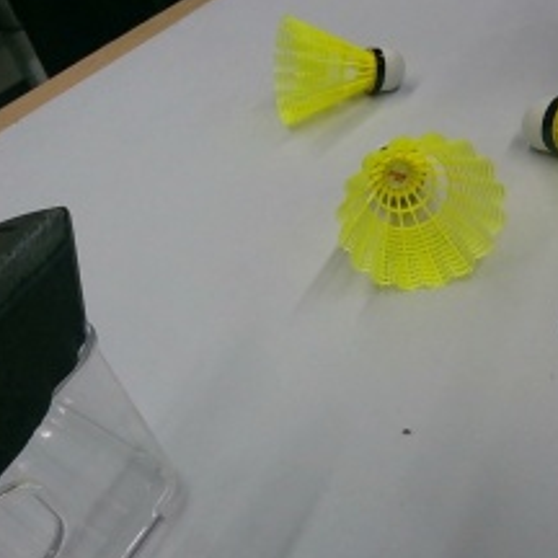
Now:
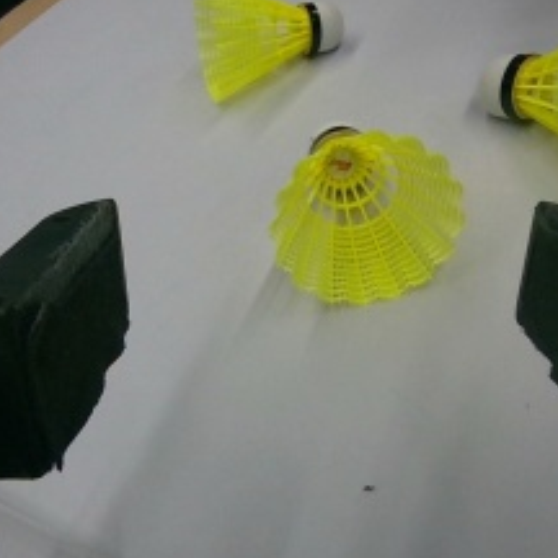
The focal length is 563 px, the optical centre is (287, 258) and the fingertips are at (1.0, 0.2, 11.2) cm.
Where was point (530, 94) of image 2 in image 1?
out of view
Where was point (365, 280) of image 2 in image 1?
[412, 271]
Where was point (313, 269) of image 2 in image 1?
[369, 255]
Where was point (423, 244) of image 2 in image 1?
[466, 242]
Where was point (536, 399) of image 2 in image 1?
out of view
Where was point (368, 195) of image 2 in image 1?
[419, 202]
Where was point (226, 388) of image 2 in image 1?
[280, 351]
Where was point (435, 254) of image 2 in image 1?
[477, 250]
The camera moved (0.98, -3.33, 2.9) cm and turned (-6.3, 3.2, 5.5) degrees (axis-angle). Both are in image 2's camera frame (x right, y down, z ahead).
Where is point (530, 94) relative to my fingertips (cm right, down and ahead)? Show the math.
In image 1: out of view, so can't triangulate
Depth: about 22.6 cm
Right of the camera: about 9.9 cm
Down from the camera: about -6.7 cm
Offset = (right, down, depth) - fingertips = (9.9, -6.7, 22.6) - (1.0, 0.2, 11.2) = (8.9, -6.9, 11.4) cm
Would closing now pinch that exact spot? no
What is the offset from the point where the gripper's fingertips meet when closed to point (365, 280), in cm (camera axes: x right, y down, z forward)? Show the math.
In image 1: (412, 271)
Lens distortion: small
With the camera's turn undone = (412, 271) rotated by (6.3, -3.2, -5.5) degrees = (378, 199)
Parallax in y = 199 - 280 = -81 px
Pixels from centre = 199 - 258 = -59 px
Depth = (focal length * move down - pixels from centre * move ahead) / parallax = (563 * (-3.33) - (-59) * 2.9) / (-81) = (-1874.79 - (-171.1)) / (-81) = -1703.69 / (-81) = 21.0 cm
Right of the camera = (x - centre x) * depth / focal length = (365 - 287) * 21.0 / 563 = 2.9 cm
Down from the camera = (y - centre y) * depth / focal length = (280 - 258) * 21.0 / 563 = 0.8 cm
Offset = (right, down, depth) - fingertips = (2.9, 0.8, 21.0) - (1.0, 0.2, 11.2) = (1.9, 0.6, 9.8) cm
Would closing now pinch that exact spot? no
